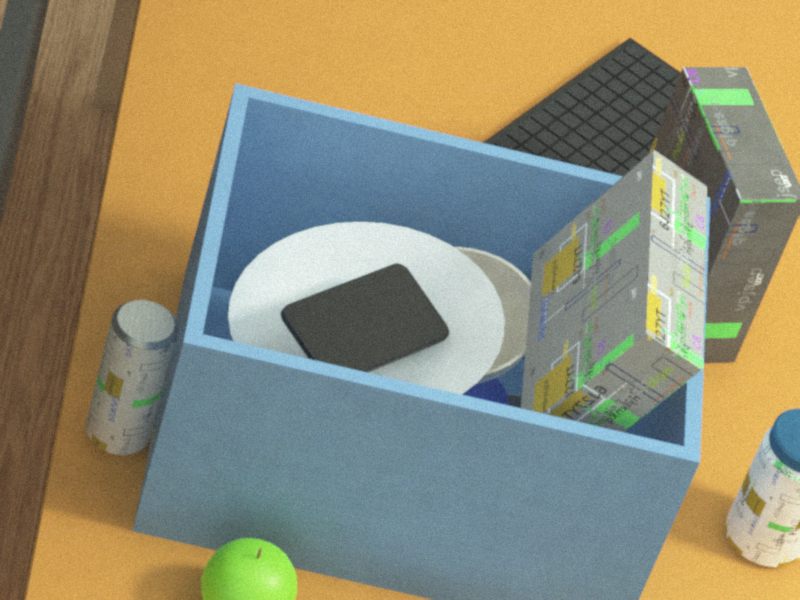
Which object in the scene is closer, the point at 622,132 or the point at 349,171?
the point at 349,171

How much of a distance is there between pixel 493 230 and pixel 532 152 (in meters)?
0.286

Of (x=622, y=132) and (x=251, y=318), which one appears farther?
(x=622, y=132)

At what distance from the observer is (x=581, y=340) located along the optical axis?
2.557 metres

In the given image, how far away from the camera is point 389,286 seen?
262.7 centimetres

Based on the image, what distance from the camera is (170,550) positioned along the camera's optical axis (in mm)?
2620

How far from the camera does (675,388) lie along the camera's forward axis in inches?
98.82

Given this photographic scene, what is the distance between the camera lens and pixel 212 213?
2576 mm

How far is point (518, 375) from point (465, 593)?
0.269 metres

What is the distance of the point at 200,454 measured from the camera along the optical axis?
8.385ft

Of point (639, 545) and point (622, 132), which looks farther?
point (622, 132)

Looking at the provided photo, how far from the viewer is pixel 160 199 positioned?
2.895m

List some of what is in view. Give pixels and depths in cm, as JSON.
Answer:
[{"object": "box", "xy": [619, 301], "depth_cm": 253.8}, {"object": "phone", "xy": [366, 320], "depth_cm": 258.9}]

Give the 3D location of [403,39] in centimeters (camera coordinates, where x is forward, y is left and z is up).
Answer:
(312.3, -0.3, 24.5)

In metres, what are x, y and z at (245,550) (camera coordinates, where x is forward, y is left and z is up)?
(2.549, 0.118, -0.192)

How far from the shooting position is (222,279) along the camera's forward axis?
9.266ft

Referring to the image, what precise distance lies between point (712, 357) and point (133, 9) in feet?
4.272

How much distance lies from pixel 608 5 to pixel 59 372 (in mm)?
891
